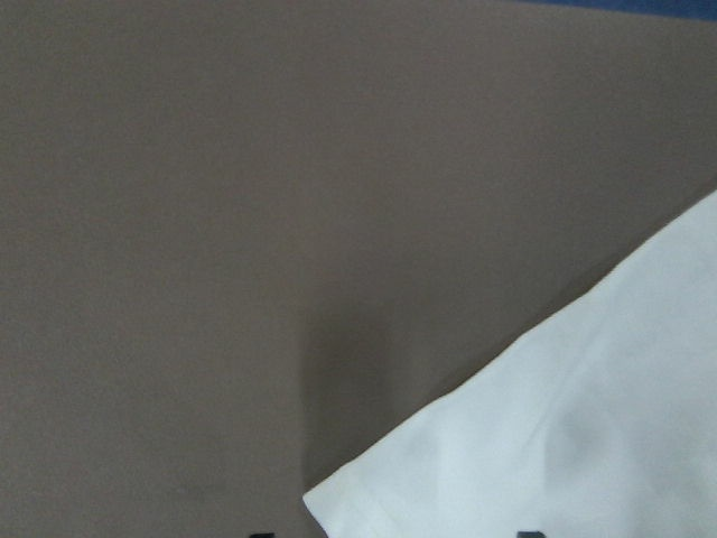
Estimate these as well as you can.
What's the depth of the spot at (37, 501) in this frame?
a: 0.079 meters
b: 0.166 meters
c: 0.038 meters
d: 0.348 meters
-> b
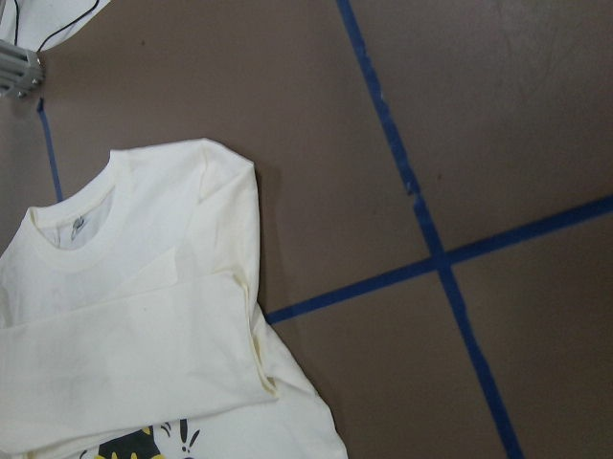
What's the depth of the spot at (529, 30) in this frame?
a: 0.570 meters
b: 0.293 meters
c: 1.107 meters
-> b
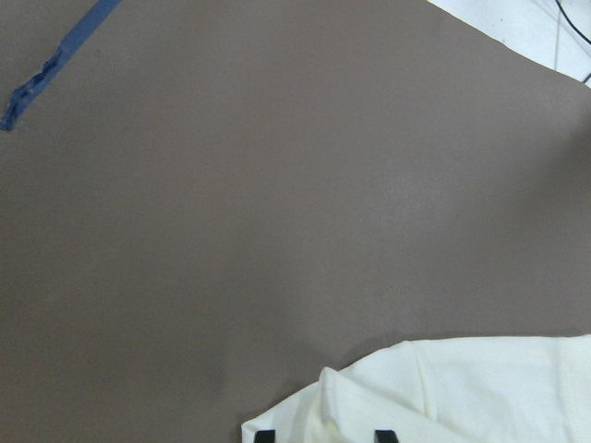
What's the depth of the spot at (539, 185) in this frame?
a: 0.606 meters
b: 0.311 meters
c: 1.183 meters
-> b
